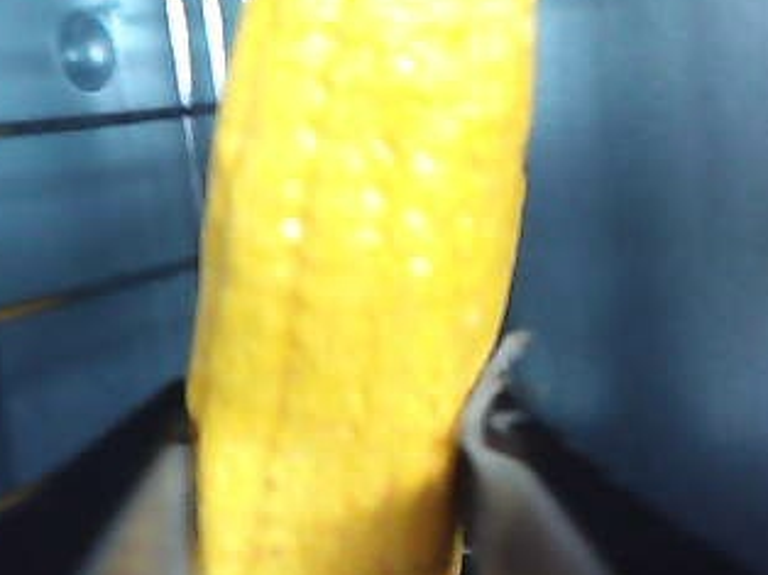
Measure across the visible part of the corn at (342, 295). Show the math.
True size ~ 3.3 cm
Endpoints: (201, 280), (505, 314)
Apparent size = sqrt((505 - 201)**2 + (314 - 280)**2) = 306 px
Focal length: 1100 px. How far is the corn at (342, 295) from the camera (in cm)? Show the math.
Depth = focal length * true size / apparent size = 1100 * 3.3 / 306 = 11.9 cm
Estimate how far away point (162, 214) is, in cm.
26.8
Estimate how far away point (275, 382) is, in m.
0.111
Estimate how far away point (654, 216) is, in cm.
30.4
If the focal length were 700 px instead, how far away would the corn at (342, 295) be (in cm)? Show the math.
Depth = focal length * true size / apparent size = 700 * 3.3 / 306 = 7.5 cm
